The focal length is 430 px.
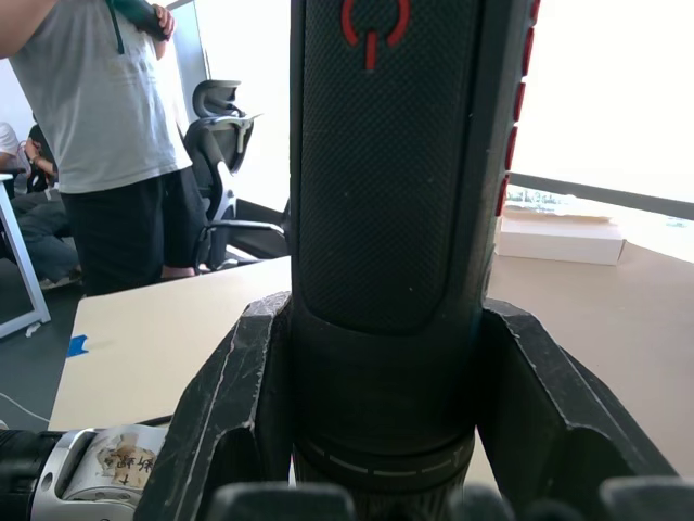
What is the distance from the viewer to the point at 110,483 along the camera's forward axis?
233mm

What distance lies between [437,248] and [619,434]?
34mm

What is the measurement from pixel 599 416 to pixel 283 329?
5.1cm

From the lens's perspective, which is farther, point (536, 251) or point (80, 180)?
point (80, 180)

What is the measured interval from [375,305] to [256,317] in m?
0.023

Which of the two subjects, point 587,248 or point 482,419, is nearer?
point 482,419

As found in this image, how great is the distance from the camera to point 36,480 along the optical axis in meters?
0.231

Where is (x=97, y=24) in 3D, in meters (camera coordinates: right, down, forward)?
(-0.621, -0.582, 1.048)

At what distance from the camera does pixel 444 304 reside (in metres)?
0.065

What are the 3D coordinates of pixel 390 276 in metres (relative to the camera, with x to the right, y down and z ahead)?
(0.006, 0.002, 0.062)

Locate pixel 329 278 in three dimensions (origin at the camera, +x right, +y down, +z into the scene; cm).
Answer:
(-0.3, 0.3, 6.5)

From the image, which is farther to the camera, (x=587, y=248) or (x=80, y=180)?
(x=80, y=180)

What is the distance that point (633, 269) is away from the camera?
1.969ft

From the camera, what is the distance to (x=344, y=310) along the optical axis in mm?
66

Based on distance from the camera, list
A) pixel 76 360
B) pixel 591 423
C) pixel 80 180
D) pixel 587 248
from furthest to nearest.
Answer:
1. pixel 80 180
2. pixel 587 248
3. pixel 76 360
4. pixel 591 423

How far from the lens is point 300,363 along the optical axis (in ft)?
0.246

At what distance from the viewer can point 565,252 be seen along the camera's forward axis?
2.060ft

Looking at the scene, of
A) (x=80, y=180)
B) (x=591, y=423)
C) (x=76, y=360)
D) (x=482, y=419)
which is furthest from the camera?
(x=80, y=180)

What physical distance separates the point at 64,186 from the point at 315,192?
1.331 meters

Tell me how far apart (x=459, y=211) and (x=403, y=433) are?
39mm

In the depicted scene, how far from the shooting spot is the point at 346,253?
0.063 meters

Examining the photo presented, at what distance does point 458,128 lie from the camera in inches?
2.24
